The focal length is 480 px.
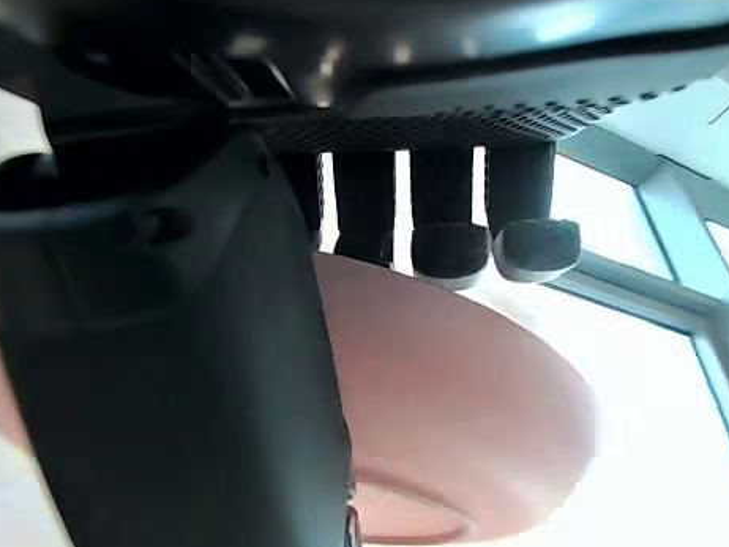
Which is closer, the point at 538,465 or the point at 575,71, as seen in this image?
the point at 575,71

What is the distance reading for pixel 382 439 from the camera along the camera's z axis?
8.5 centimetres

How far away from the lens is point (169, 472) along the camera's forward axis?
52 mm

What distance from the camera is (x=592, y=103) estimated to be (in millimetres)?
66

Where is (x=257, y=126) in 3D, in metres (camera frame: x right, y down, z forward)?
(-0.013, -0.018, 0.062)

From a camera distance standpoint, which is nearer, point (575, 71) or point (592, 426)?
point (575, 71)

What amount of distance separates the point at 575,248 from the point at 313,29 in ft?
0.287

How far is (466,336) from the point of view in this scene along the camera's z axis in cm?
8.8

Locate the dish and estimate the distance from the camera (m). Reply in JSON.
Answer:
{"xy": [472, 423], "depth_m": 0.089}

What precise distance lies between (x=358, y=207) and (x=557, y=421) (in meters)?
0.074

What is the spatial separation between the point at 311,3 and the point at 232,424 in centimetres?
4.4

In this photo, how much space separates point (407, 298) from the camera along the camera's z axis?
0.288 ft

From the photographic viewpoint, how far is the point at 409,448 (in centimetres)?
8.6

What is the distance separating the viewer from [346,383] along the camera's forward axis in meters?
0.083

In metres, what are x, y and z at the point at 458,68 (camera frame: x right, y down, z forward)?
(0.011, -0.023, 0.054)

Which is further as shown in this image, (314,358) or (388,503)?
(388,503)

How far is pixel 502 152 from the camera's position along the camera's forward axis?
0.357 feet

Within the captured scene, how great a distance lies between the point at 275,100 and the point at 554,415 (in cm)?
7.9
